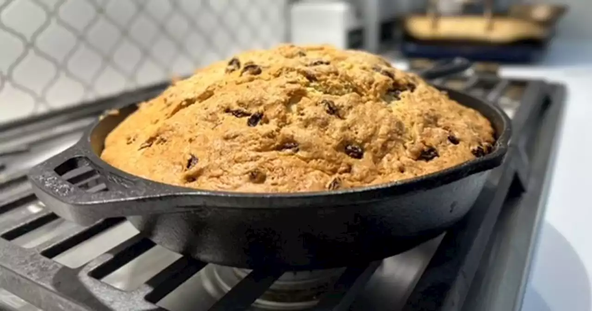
1. Does the cast iron skillet lie farther from the camera than pixel (x=180, y=153)?
(A) No (B) Yes
(A) No
2. Can you tell how far pixel (x=332, y=88) is from the camera?
(A) 127 cm (B) 44 cm (C) 89 cm (D) 62 cm
(D) 62 cm
3. Estimate the camera's range to pixel (x=441, y=128).
(A) 18 cm (B) 114 cm (C) 33 cm (D) 62 cm
(D) 62 cm
4. Measure pixel (x=180, y=153) to the cast iron skillet at (x=270, y=215), straight line.
(A) 16 cm (B) 7 cm (C) 11 cm (D) 25 cm
(C) 11 cm
5. distance camera pixel (x=497, y=177)
(A) 33 cm (B) 70 cm
(B) 70 cm
